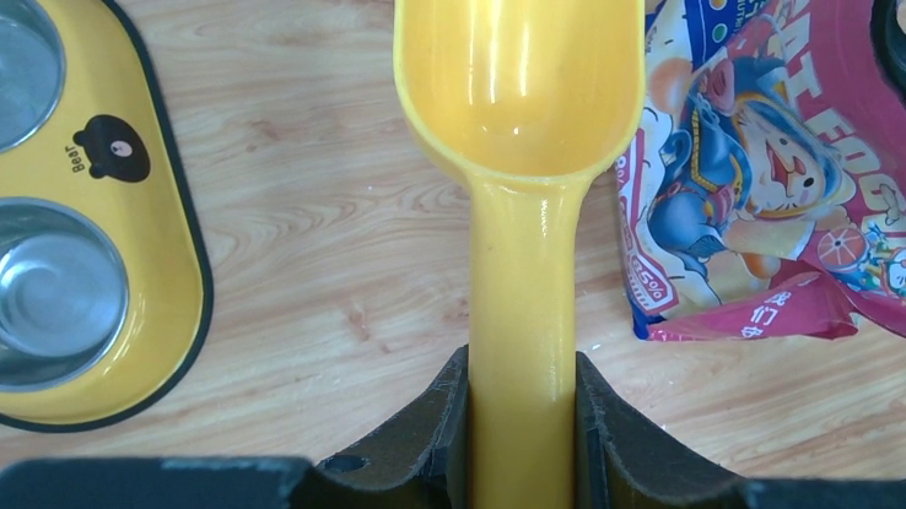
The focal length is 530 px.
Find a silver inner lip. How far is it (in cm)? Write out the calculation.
Location: (61, 269)
Opposite edges: (63, 207), (63, 382)
Size in the image = 382 - 207 = 175 px
Real size ≈ 12.8 cm
Distance from the camera = focal length · real size / size in the image = 530 · 12.8 / 175 = 38.8 cm
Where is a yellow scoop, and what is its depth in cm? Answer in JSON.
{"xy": [521, 70], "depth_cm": 14.6}
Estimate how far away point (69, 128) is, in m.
0.385
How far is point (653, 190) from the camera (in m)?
0.406
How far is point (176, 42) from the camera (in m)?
0.440
